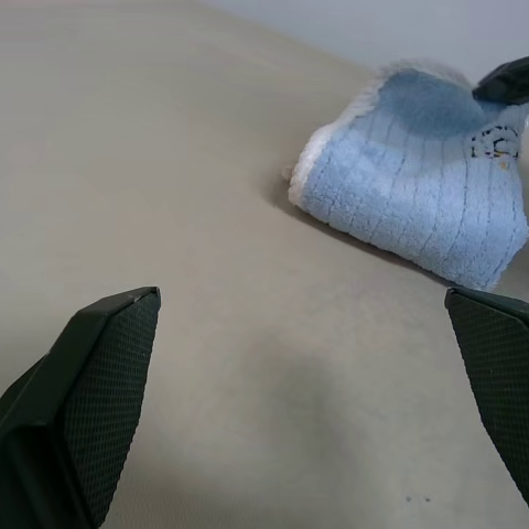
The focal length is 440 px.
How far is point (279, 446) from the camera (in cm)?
12.6
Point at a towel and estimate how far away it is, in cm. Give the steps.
Pixel: (423, 186)
Edges: (332, 121), (523, 208)
Apparent span = sqrt((523 - 332)^2 + (208 - 121)^2) = 210 px
Actual span: about 10.5 cm
Depth = focal length * actual span / apparent span = 440 * 10.5 / 210 = 22.0 cm
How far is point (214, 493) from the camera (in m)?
0.11
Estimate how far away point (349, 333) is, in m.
0.17
